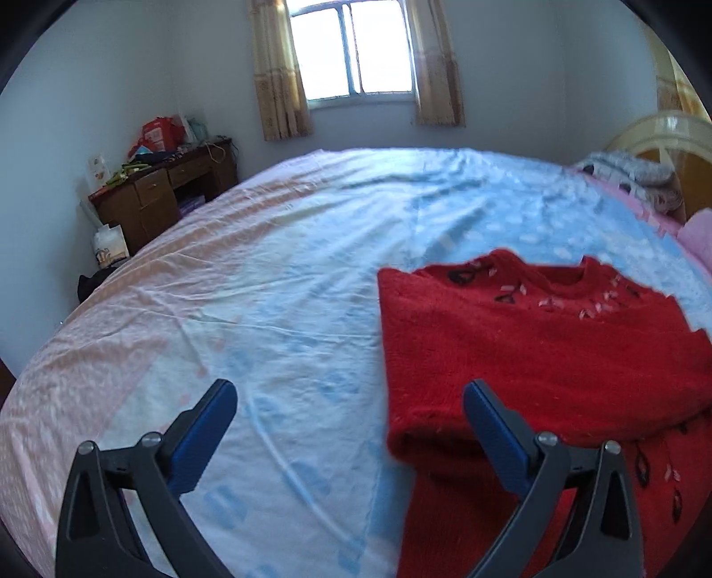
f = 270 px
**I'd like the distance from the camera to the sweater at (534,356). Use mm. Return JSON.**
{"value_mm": 148}

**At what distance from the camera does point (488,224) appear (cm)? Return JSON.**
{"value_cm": 35.0}

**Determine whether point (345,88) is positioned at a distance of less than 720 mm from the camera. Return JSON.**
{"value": false}

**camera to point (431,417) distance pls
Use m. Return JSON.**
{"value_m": 0.114}

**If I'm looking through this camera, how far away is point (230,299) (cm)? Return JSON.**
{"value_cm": 26.9}

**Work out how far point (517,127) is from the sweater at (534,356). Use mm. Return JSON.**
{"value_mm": 2074}

